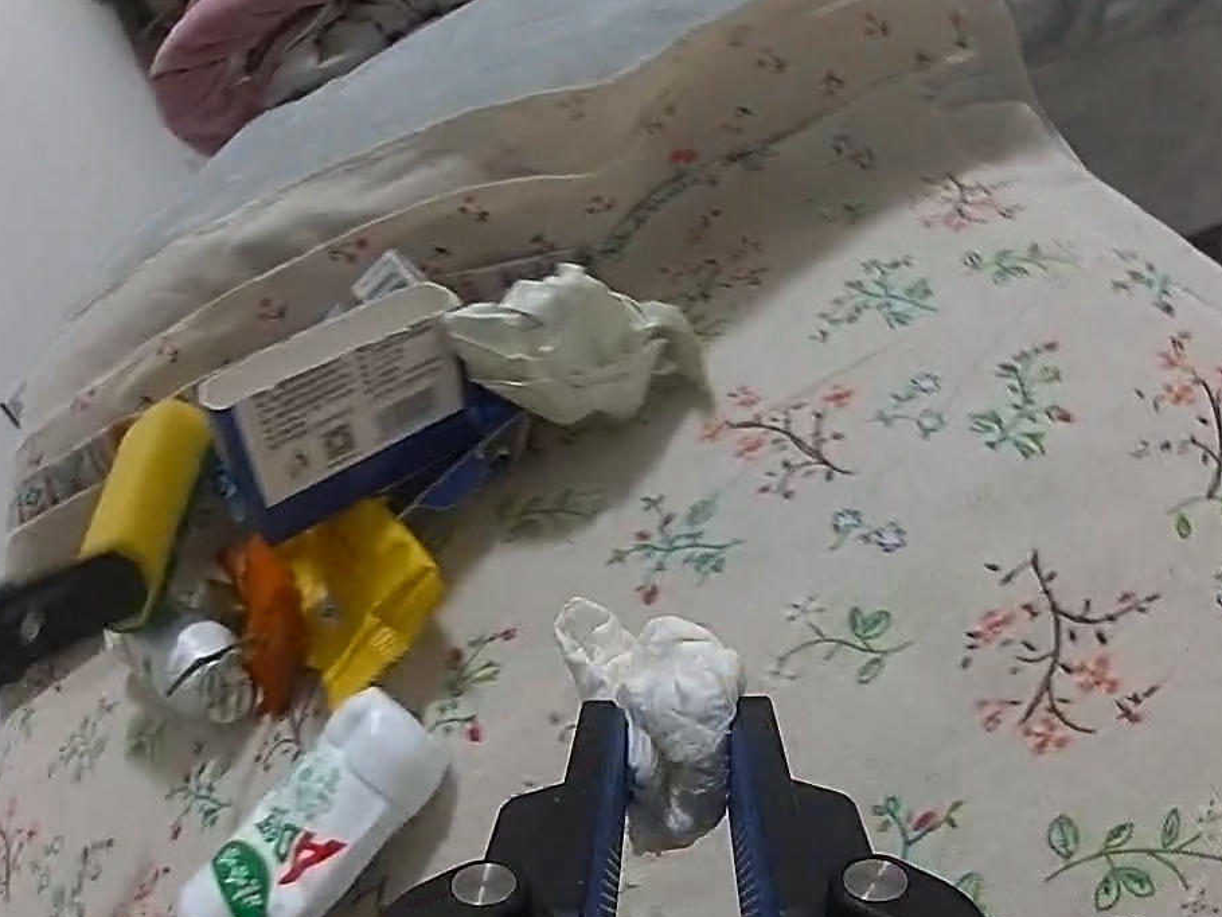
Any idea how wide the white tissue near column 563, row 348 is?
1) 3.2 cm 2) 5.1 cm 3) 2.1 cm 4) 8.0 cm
2) 5.1 cm
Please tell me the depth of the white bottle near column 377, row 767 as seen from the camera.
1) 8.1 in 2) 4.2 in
1) 8.1 in
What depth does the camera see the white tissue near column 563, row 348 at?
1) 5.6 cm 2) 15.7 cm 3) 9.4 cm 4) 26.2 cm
4) 26.2 cm
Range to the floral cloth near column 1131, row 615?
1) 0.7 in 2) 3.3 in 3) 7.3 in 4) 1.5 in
3) 7.3 in
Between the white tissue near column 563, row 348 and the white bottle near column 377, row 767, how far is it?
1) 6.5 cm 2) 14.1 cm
2) 14.1 cm
